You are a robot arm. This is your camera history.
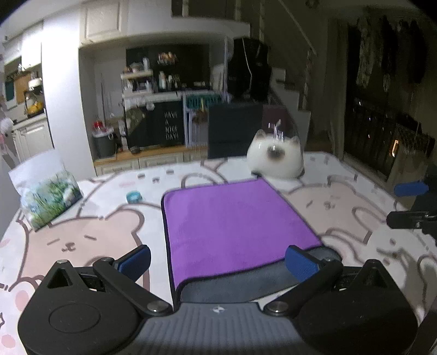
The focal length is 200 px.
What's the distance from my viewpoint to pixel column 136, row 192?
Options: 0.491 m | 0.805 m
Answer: 0.491 m
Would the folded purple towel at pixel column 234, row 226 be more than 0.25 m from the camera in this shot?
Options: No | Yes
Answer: Yes
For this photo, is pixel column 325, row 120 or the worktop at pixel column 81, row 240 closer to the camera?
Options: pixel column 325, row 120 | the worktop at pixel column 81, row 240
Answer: the worktop at pixel column 81, row 240
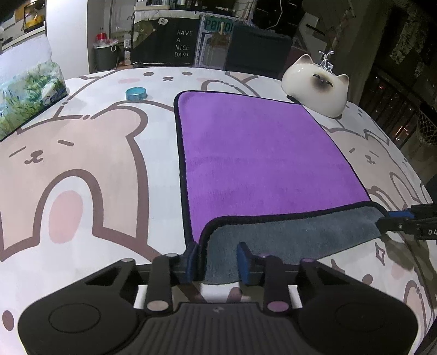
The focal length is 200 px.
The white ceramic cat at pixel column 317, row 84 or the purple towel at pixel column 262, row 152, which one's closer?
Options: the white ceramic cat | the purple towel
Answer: the purple towel
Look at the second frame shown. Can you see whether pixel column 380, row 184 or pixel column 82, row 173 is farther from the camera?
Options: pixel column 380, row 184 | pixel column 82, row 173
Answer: pixel column 380, row 184
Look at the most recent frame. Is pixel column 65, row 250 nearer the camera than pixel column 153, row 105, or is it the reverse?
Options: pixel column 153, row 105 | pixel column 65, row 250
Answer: pixel column 65, row 250
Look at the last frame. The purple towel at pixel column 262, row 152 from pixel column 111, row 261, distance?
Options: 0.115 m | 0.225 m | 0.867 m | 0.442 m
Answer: 0.225 m
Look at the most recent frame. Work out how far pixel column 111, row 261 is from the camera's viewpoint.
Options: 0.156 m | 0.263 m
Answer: 0.156 m
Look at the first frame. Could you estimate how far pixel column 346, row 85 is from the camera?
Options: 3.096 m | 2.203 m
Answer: 2.203 m
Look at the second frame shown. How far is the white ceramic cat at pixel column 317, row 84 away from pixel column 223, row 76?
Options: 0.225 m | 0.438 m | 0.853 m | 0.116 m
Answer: 0.225 m
